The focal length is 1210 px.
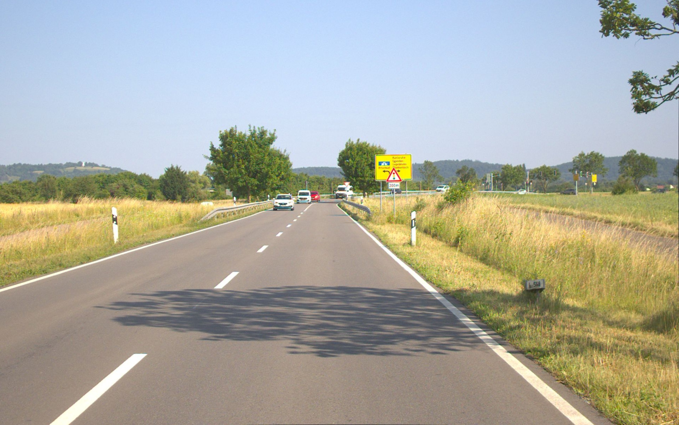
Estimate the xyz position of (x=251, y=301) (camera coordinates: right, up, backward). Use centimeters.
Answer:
(-121, -131, -1713)

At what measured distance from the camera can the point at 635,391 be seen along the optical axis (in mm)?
9137

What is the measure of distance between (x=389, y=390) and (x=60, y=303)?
8.40 metres

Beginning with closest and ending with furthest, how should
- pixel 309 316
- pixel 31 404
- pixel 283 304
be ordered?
1. pixel 31 404
2. pixel 309 316
3. pixel 283 304

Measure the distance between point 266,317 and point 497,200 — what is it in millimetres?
28781

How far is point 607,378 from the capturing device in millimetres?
9523

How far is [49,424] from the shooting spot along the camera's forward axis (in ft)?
26.4

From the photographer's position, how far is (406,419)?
824cm

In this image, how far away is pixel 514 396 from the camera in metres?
9.11

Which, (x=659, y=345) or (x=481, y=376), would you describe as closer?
(x=481, y=376)

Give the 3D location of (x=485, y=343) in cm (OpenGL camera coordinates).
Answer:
(153, -138, -1250)

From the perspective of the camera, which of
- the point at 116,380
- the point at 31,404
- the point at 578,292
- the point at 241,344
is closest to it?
the point at 31,404

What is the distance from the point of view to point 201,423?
8.10 meters

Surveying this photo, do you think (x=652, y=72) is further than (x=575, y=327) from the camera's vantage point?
No

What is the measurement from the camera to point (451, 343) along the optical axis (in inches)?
493

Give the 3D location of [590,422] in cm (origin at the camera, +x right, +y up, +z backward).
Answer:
(171, -143, -818)

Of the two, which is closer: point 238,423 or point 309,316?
point 238,423

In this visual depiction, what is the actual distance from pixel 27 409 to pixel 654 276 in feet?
44.7

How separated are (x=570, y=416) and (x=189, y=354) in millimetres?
4319

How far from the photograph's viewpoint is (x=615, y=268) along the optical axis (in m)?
21.6

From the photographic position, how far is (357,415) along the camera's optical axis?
8.42m

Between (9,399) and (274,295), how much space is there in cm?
916

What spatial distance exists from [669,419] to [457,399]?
1.77 metres
